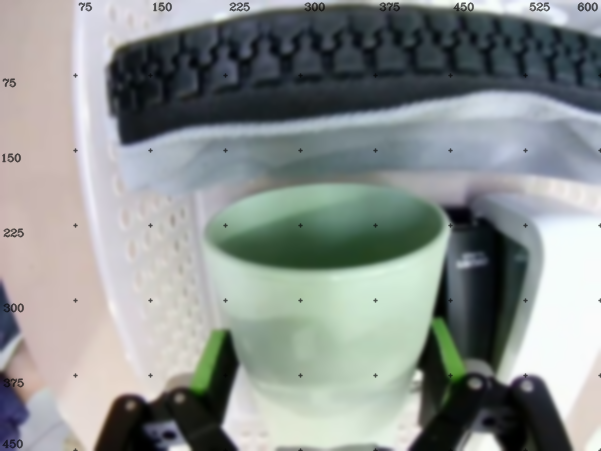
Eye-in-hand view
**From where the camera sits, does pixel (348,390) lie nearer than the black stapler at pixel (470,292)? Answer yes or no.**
Yes

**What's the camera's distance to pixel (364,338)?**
3.4 inches

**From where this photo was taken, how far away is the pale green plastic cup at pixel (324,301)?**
3.1 inches

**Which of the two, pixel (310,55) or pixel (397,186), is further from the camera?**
Pixel (397,186)

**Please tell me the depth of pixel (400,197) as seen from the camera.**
4.7 inches

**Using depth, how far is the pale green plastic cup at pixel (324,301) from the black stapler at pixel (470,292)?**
4.0 inches

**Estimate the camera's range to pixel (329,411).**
4.1 inches

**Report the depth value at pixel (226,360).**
4.8 inches

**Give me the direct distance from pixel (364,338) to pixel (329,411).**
1.4 inches

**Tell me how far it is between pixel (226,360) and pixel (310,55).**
4.2 inches

